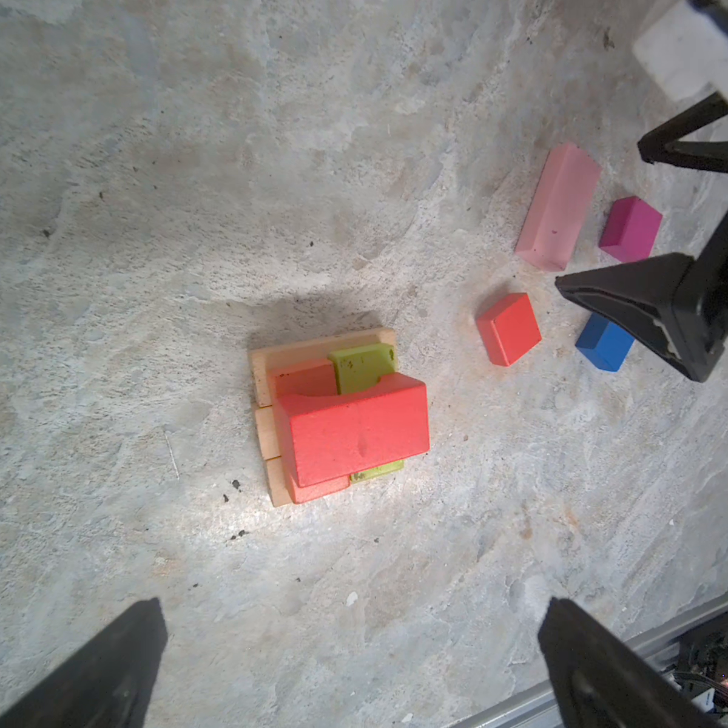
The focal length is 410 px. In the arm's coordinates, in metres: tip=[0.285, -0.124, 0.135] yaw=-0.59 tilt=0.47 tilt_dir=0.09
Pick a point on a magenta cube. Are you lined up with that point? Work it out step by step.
Magenta cube: at (634, 221)
Going straight down, the gripper lands at: (265, 457)
Gap right in the picture: about 0.237 m
Gap up in the picture: about 0.118 m
Picture right, in the arm's axes = (cos(yaw), sin(yaw)) = (cos(-0.59), sin(-0.59)) = (0.831, -0.556)
Picture up, in the arm's axes = (-sin(yaw), cos(yaw)) = (0.556, 0.831)
Move = gap right * picture right + gap up * picture up = 0.237 * (0.831, -0.556) + 0.118 * (0.556, 0.831) = (0.263, -0.034) m
New position = tip + move = (0.285, -0.124) + (0.263, -0.034) = (0.548, -0.158) m
Length of the move = sqrt(0.263^2 + (-0.034)^2) = 0.265 m
Lined up (within 0.02 m)? 0.265 >= 0.02, so no
